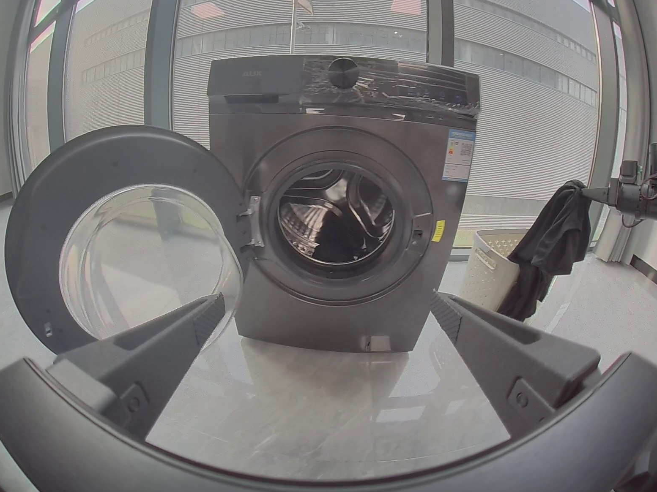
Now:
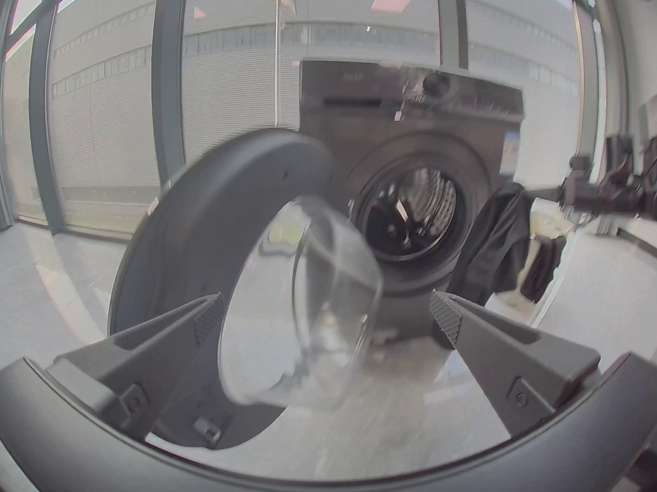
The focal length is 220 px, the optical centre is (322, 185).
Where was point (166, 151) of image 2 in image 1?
hidden
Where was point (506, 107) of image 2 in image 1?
[447, 100]
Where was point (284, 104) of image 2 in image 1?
hidden
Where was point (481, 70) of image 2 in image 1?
[471, 68]
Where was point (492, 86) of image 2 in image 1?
[428, 73]
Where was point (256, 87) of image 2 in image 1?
hidden
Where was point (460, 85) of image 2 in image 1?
[376, 76]
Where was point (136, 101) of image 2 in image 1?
[134, 97]
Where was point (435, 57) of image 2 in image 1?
[423, 56]
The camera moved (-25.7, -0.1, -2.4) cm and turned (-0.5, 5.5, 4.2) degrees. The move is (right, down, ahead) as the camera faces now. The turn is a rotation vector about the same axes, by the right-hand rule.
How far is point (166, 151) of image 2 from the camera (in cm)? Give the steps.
Same point in image 1: hidden, so can't triangulate
Depth ≈ 99.3 cm
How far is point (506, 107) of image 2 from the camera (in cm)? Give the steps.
Same point in image 1: (447, 100)
Lens distortion: too large to triangulate
Depth ≈ 42.9 cm
